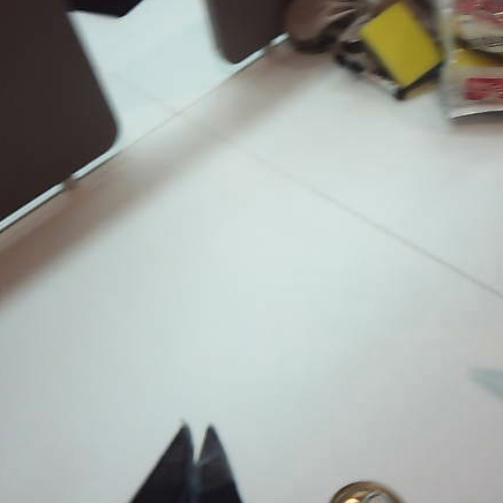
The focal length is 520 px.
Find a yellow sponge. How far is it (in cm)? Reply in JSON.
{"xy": [395, 35], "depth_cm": 74.1}
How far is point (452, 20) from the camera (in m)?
0.672
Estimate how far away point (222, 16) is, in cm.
76.5
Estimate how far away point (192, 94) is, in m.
0.842
